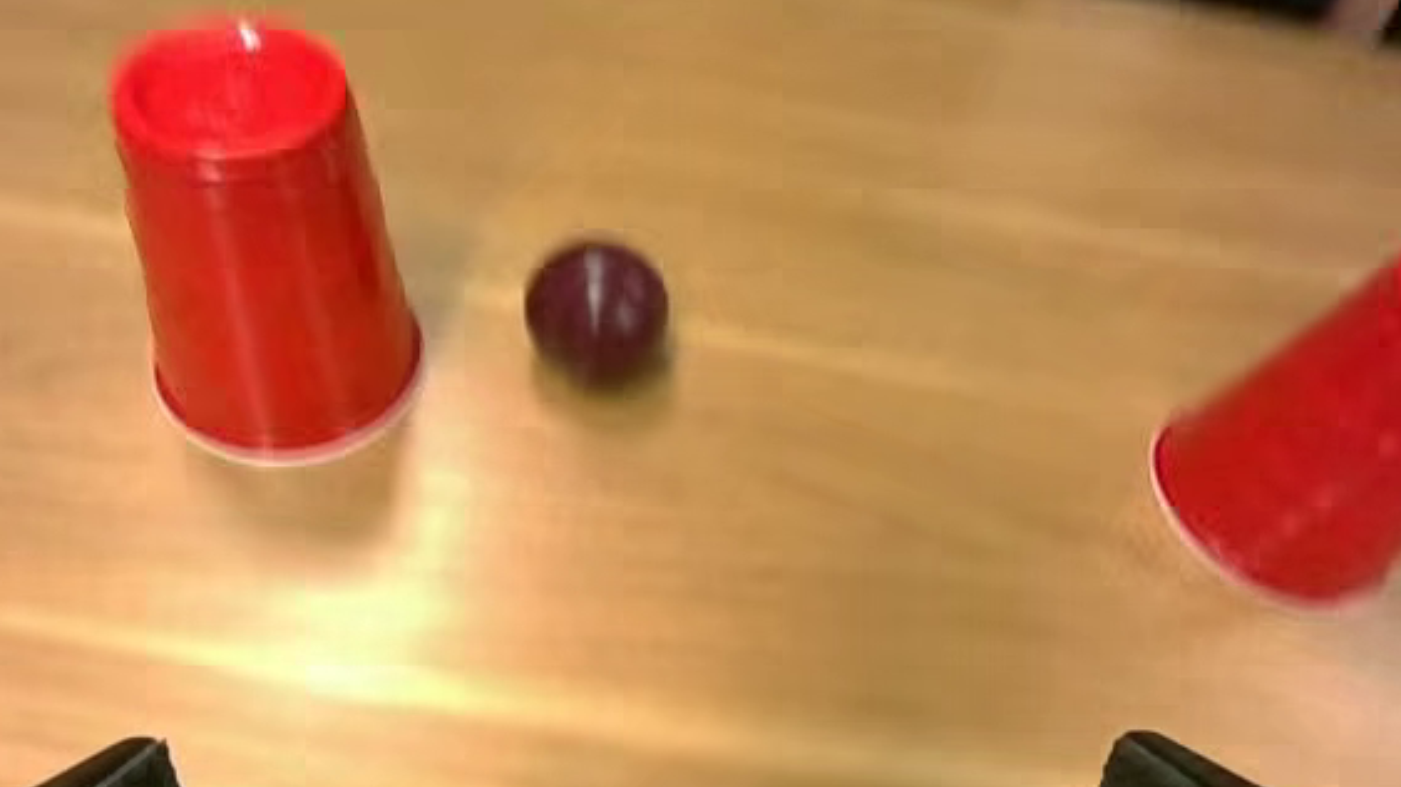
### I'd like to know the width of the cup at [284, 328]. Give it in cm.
7.0 centimetres

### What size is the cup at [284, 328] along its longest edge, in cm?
13.6 centimetres

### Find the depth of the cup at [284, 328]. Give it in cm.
29.2 centimetres

